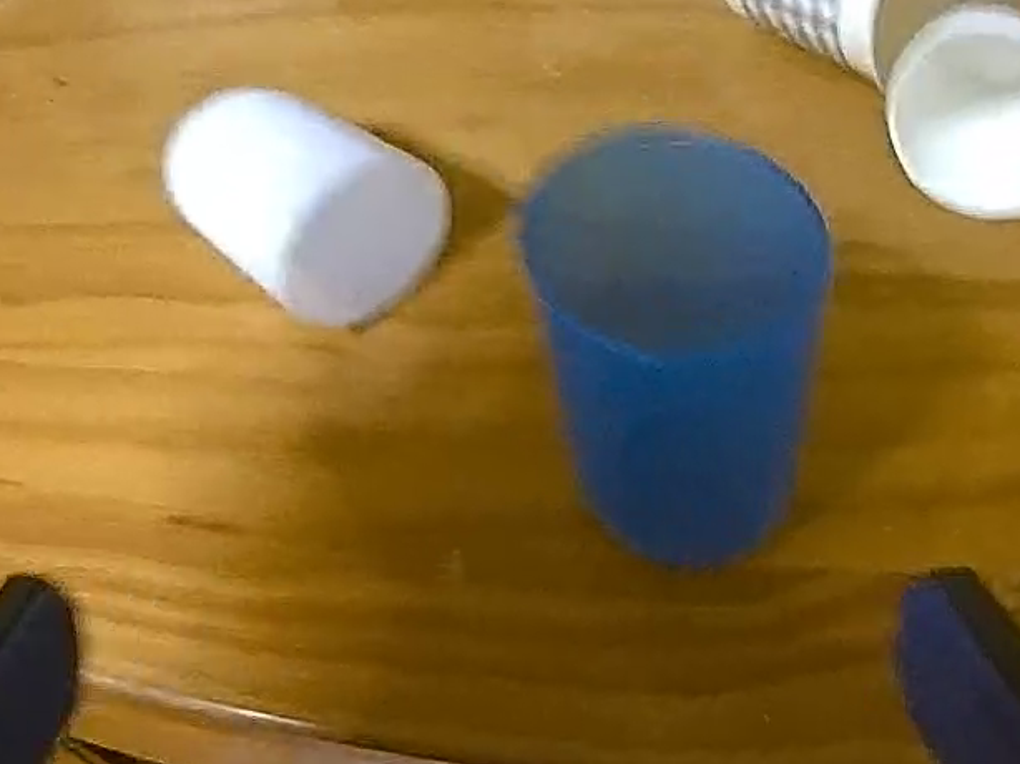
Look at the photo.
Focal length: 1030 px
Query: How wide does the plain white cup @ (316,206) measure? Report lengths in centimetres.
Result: 6.0 centimetres
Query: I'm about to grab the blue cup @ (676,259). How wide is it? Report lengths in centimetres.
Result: 5.8 centimetres
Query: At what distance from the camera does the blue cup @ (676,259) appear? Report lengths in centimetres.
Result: 20.6 centimetres
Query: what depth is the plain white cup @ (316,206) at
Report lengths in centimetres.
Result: 30.4 centimetres
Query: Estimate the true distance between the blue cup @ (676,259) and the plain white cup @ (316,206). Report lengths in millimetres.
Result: 134 millimetres
